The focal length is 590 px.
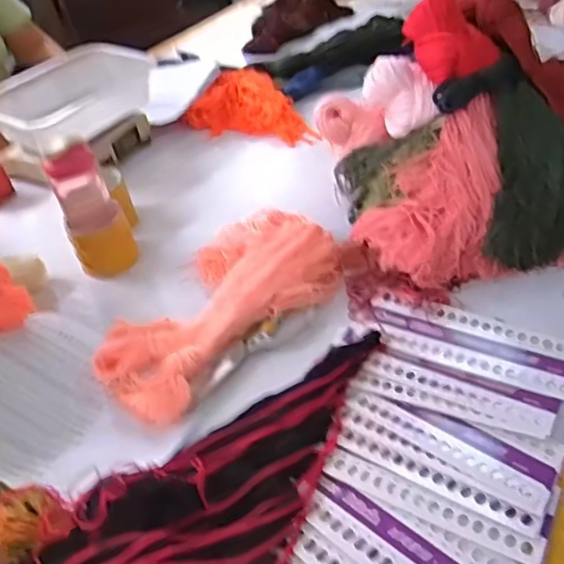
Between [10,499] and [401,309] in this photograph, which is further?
[401,309]

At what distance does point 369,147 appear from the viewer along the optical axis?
0.824 metres

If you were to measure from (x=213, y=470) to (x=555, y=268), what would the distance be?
19.29 inches

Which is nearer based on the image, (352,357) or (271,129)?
(352,357)

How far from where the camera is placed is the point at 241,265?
30.19 inches

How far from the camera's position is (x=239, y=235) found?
32.07 inches

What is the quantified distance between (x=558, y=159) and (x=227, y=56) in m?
0.897

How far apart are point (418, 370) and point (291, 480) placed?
188mm

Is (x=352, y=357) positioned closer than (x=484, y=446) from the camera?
No

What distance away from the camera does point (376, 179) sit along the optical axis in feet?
2.562

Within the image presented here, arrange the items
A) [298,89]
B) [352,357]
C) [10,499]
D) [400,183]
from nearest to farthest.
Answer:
[10,499] → [352,357] → [400,183] → [298,89]

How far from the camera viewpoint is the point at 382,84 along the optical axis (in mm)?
767

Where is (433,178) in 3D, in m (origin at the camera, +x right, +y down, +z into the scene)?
(0.187, -0.127, 0.733)

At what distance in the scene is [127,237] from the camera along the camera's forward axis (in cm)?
84.5

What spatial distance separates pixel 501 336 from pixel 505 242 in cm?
11.9

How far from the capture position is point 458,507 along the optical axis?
534 millimetres

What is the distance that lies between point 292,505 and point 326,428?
9.0 centimetres

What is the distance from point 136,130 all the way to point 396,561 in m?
0.865

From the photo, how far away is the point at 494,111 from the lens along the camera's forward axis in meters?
0.737

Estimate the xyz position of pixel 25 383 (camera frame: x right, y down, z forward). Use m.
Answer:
(-0.290, 0.115, 0.674)

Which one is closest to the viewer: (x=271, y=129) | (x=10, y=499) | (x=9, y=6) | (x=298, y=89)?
(x=10, y=499)

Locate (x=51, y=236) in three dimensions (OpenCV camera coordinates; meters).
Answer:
(-0.373, -0.073, 0.962)

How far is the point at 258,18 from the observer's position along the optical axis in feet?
5.053
